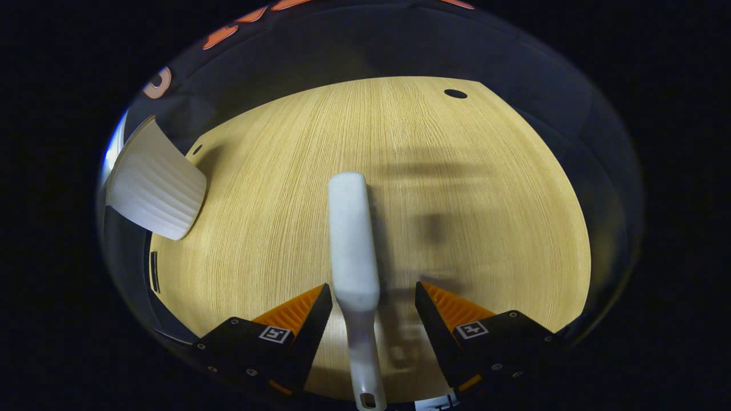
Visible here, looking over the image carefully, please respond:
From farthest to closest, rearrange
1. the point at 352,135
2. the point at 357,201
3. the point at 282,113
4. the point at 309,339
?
1. the point at 282,113
2. the point at 352,135
3. the point at 357,201
4. the point at 309,339

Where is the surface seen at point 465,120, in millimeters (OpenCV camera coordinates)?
(145, -151, 211)

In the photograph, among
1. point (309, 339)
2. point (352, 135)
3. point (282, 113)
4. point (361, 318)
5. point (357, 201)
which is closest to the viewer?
point (309, 339)

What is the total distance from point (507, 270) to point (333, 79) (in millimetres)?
525

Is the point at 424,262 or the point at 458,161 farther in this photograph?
the point at 458,161

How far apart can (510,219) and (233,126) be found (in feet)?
2.049

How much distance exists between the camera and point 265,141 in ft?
0.865

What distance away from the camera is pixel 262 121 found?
312mm

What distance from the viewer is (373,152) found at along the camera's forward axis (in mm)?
204

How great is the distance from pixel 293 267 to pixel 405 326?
0.388 ft

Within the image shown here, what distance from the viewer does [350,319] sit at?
10.6 centimetres

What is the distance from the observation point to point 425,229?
0.505ft

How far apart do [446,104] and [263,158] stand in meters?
0.312

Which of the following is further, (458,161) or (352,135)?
(352,135)

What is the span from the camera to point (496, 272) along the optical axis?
0.400ft

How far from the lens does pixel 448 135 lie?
200 millimetres

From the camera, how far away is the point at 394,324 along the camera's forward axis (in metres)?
0.121

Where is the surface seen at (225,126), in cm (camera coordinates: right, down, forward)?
(-44.0, -29.6, 38.4)

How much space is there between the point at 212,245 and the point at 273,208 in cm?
12.7

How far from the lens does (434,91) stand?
0.263 meters

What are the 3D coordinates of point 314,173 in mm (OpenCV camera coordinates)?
(-61, -49, 204)

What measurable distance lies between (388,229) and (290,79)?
0.470m

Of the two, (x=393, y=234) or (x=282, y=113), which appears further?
(x=282, y=113)
